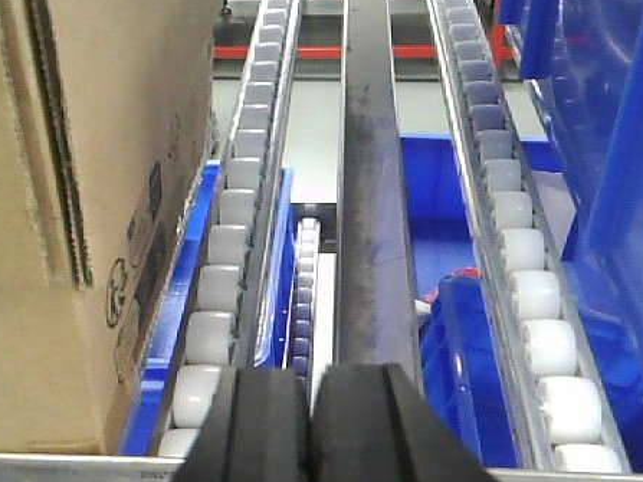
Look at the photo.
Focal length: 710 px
**Question:** What's the range from the camera to pixel (357, 147) (metres)? A rough figure will do. Number only.
**Answer:** 0.48

**Question:** The grey divider bar at (373, 187) is it farther from camera than pixel (407, 335)?
**Answer:** Yes

**Question:** In terms of distance to the camera, which is greater: pixel (602, 131) or pixel (23, 452)?
**Answer:** pixel (602, 131)

**Question:** How far does pixel (344, 369) lie from the point of view of this shot (metres)? A rough figure will do. Number only.
**Answer:** 0.11

**Question:** What depth would a depth sensor at the camera report for pixel (53, 397) (metres)? A rough figure will do. Number only.
**Answer:** 0.26

**Question:** Find the depth of pixel (29, 66). [metres] A rough figure will do. Number only.
**Answer:** 0.18

**Question:** Kindly provide the distance between pixel (357, 147) and the grey divider bar at (373, 187). [metres] A rough figure will do. Number only.
**Answer:** 0.05

